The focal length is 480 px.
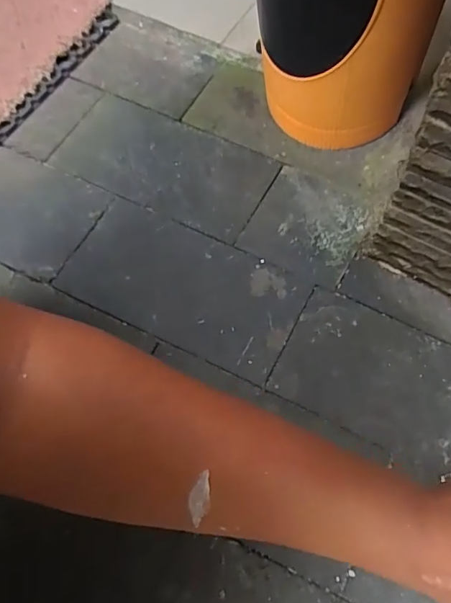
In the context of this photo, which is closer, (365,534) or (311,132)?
(365,534)

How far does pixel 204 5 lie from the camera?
1.18 metres

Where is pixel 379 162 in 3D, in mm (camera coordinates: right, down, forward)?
(230, -204, 675)

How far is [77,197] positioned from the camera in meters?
0.70

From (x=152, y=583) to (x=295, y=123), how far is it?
589mm

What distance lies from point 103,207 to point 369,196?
0.37m

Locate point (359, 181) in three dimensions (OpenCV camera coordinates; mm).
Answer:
(197, -173, 667)

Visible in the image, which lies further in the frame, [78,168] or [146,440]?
[78,168]

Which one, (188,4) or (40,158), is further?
(188,4)

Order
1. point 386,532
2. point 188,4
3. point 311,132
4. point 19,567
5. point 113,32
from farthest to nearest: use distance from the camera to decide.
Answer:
point 188,4 → point 113,32 → point 311,132 → point 19,567 → point 386,532

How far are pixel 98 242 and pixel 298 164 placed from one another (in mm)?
295

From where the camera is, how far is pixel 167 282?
63.6 centimetres

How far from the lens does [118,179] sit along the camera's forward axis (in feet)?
2.32

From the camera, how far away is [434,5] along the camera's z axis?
0.50 m

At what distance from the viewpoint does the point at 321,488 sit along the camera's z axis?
247 millimetres

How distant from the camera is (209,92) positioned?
0.75 m

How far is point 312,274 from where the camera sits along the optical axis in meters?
0.61

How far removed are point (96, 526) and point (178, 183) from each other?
436 millimetres

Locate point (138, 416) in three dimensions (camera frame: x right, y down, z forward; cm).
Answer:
(-4.0, 5.7, 24.8)

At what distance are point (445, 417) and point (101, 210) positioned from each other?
0.52m

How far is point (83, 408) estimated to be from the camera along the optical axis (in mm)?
245

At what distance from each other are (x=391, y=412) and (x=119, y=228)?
42.3cm

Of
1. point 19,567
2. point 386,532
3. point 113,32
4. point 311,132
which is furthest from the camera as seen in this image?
point 113,32
